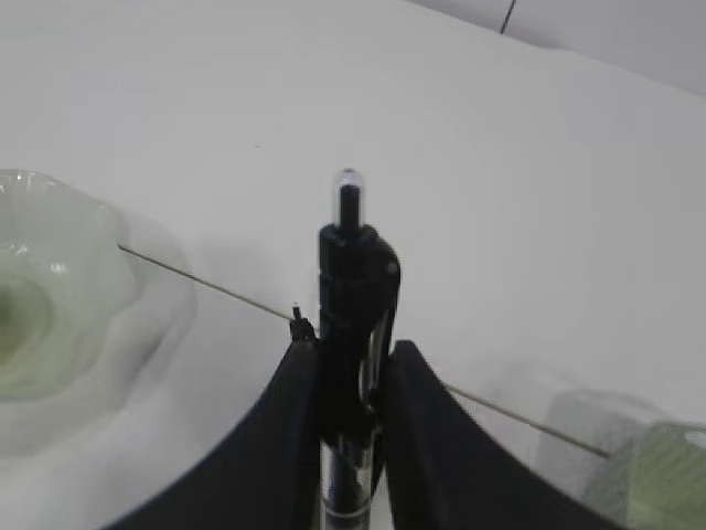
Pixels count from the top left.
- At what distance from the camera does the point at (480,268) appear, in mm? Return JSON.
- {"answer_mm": 513}
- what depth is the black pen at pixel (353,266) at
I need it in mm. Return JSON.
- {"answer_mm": 102}
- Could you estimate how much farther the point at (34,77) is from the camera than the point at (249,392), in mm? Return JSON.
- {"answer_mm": 170}
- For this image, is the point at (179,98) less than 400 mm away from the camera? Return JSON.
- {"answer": false}
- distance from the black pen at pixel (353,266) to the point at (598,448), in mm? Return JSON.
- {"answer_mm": 401}
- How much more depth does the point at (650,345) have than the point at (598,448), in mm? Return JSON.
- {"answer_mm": 68}
